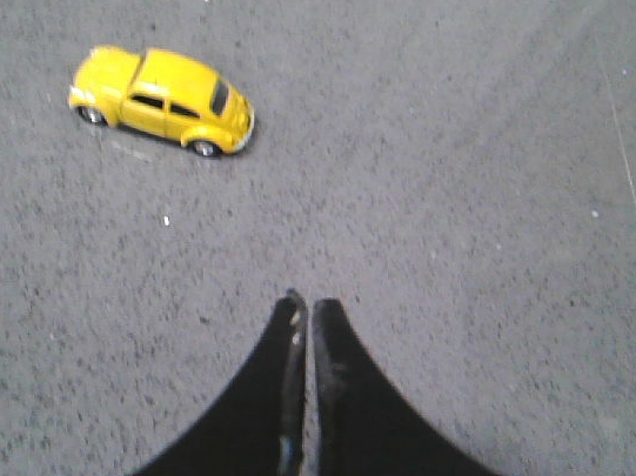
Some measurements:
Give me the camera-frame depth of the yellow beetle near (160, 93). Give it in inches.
13.1 in.
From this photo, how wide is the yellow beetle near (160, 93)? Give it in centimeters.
5.0 cm.
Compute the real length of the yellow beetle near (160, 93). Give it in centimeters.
10.9 cm.
